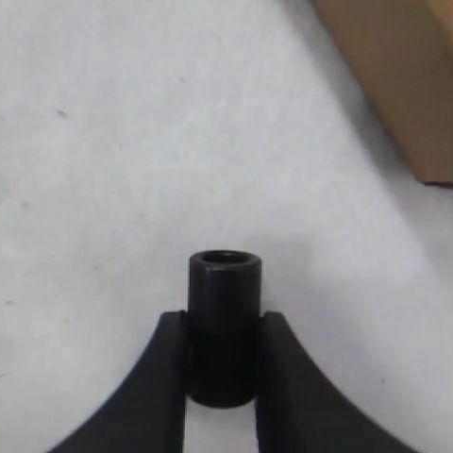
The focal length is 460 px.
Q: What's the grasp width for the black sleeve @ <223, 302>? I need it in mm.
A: 16 millimetres
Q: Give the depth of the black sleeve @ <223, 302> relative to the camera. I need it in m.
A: 0.105 metres
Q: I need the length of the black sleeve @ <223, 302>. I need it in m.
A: 0.037 metres
